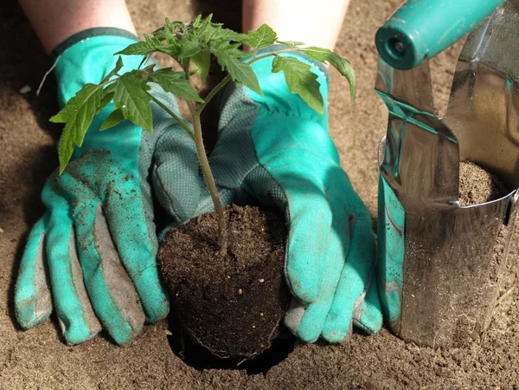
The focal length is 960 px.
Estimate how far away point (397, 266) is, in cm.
65.9
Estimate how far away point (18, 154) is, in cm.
80.3
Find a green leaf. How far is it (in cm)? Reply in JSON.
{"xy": [76, 120], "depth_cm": 54.2}
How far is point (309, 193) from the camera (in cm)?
67.2
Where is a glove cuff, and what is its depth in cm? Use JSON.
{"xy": [90, 59], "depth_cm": 78.1}
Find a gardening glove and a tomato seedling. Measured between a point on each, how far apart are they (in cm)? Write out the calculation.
Gardening glove: pixel (103, 211), depth ≈ 70.0 cm
Tomato seedling: pixel (180, 85), depth ≈ 54.2 cm
Difference across the image ≈ 10.0 cm
Depth difference = 70.0 − 54.2 = 15.8 cm
Straight-line distance = √(difference across the image² + depth difference²) = √(10.0² + 15.8²) = 18.7 cm
